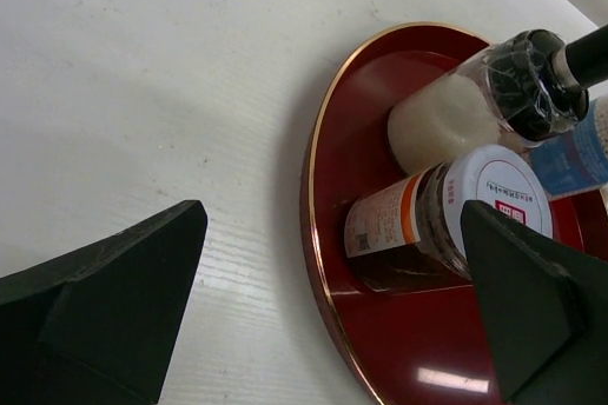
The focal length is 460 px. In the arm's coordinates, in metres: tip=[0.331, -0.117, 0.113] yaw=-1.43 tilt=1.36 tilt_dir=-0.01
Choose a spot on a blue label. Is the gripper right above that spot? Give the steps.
Blue label: pixel (575, 157)
Going straight down, the gripper lands at: (217, 263)
Error right in the picture ≈ 0.201 m
Error up in the picture ≈ 0.080 m
Picture right, in the arm's axes = (cos(yaw), sin(yaw)) = (cos(-1.43), sin(-1.43)) = (0.140, -0.990)
Picture up, in the arm's axes = (-sin(yaw), cos(yaw)) = (0.990, 0.140)
Move = error right × picture right + error up × picture up = 0.201 × (0.140, -0.990) + 0.080 × (0.990, 0.140) = (0.107, -0.188) m
Goal = tip + move = (0.331, -0.117) + (0.107, -0.188) = (0.438, -0.305) m
Distance to move = √(0.107² + (-0.188)²) = 0.216 m
Lined up (within 0.02 m)? 0.216 ≥ 0.02, so no
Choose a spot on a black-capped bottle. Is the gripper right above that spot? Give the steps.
Black-capped bottle: pixel (496, 100)
Going straight down, the gripper lands at: (217, 263)
Error right in the picture ≈ 0.102 m
Error up in the picture ≈ 0.079 m
Picture right, in the arm's axes = (cos(yaw), sin(yaw)) = (cos(-1.43), sin(-1.43)) = (0.140, -0.990)
Picture up, in the arm's axes = (-sin(yaw), cos(yaw)) = (0.990, 0.140)
Move = error right × picture right + error up × picture up = 0.102 × (0.140, -0.990) + 0.079 × (0.990, 0.140) = (0.092, -0.090) m
Goal = tip + move = (0.331, -0.117) + (0.092, -0.090) = (0.423, -0.207) m
Distance to move = √(0.092² + (-0.090)²) = 0.129 m
Lined up (within 0.02 m)? 0.129 ≥ 0.02, so no
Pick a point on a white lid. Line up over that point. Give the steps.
White lid: pixel (449, 212)
Going straight down, the gripper lands at: (217, 263)
Error right in the picture ≈ 0.066 m
Error up in the picture ≈ 0.014 m
Picture right, in the arm's axes = (cos(yaw), sin(yaw)) = (cos(-1.43), sin(-1.43)) = (0.140, -0.990)
Picture up, in the arm's axes = (-sin(yaw), cos(yaw)) = (0.990, 0.140)
Move = error right × picture right + error up × picture up = 0.066 × (0.140, -0.990) + 0.014 × (0.990, 0.140) = (0.023, -0.063) m
Goal = tip + move = (0.331, -0.117) + (0.023, -0.063) = (0.354, -0.180) m
Distance to move = √(0.023² + (-0.063)²) = 0.067 m
Already lined up (within 0.02 m)? 0.067 ≥ 0.02, so no
